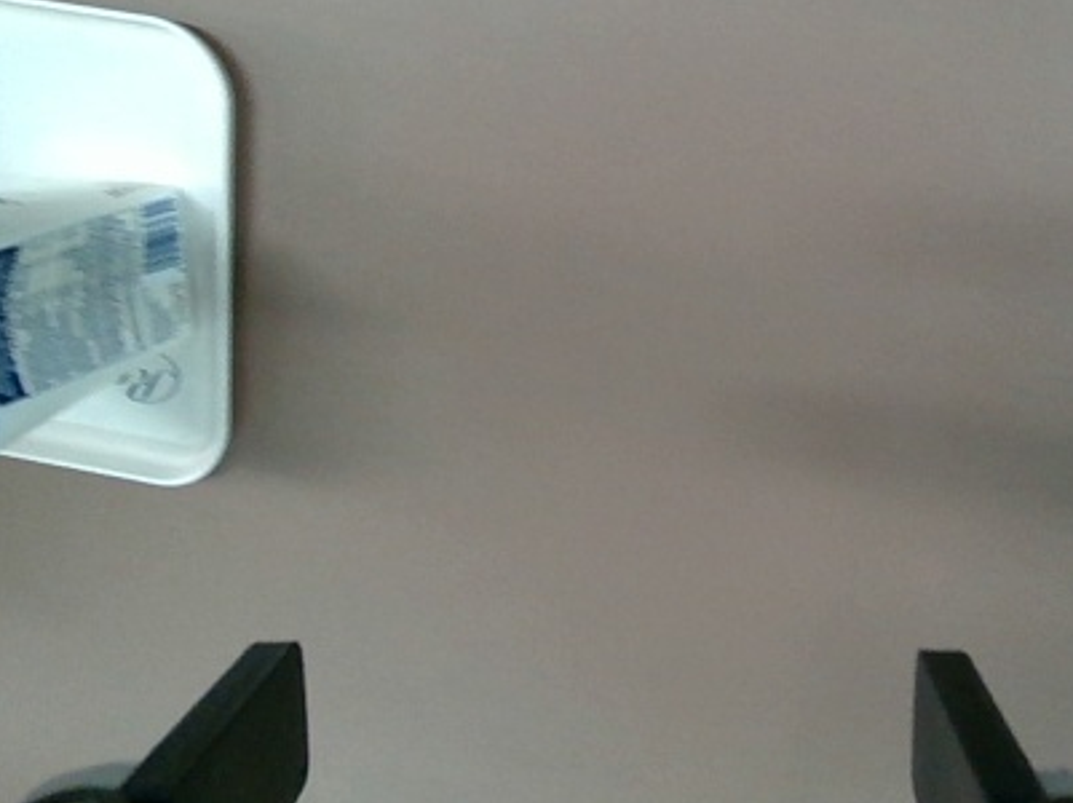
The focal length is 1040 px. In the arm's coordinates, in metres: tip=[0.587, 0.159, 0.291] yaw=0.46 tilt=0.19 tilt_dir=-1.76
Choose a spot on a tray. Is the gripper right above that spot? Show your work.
Tray: pixel (161, 124)
Spot straight below the gripper: (736, 255)
Gap right in the picture: about -0.252 m
Gap up in the picture: about 0.057 m
Picture right, in the arm's axes = (cos(yaw), sin(yaw)) = (cos(0.46), sin(0.46)) = (0.896, 0.444)
Picture up, in the arm's axes = (-sin(yaw), cos(yaw)) = (-0.444, 0.896)
Move = gap right * picture right + gap up * picture up = -0.252 * (0.896, 0.444) + 0.057 * (-0.444, 0.896) = (-0.251, -0.061) m
New position = tip + move = (0.587, 0.159) + (-0.251, -0.061) = (0.336, 0.098) m
Distance to move = sqrt((-0.251)^2 + (-0.061)^2) = 0.258 m
Lined up (within 0.02 m)? 0.258 >= 0.02, so no
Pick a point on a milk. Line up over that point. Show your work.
Milk: pixel (17, 335)
Spot straight below the gripper: (736, 255)
Gap right in the picture: about -0.263 m
Gap up in the picture: about -0.013 m
Picture right, in the arm's axes = (cos(yaw), sin(yaw)) = (cos(0.46), sin(0.46)) = (0.896, 0.444)
Picture up, in the arm's axes = (-sin(yaw), cos(yaw)) = (-0.444, 0.896)
Move = gap right * picture right + gap up * picture up = -0.263 * (0.896, 0.444) + (-0.013) * (-0.444, 0.896) = (-0.230, -0.128) m
New position = tip + move = (0.587, 0.159) + (-0.230, -0.128) = (0.357, 0.031) m
Distance to move = sqrt((-0.230)^2 + (-0.128)^2) = 0.263 m
Lined up before the move (within 0.02 m)? 0.263 >= 0.02, so no
